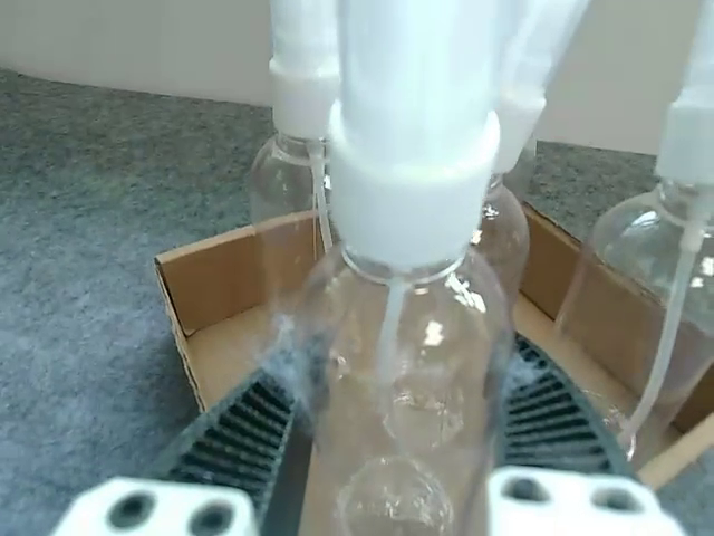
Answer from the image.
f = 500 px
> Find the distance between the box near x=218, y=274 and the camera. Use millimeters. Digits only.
230
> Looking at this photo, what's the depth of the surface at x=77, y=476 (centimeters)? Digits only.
18.2
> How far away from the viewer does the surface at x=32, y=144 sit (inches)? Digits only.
14.9
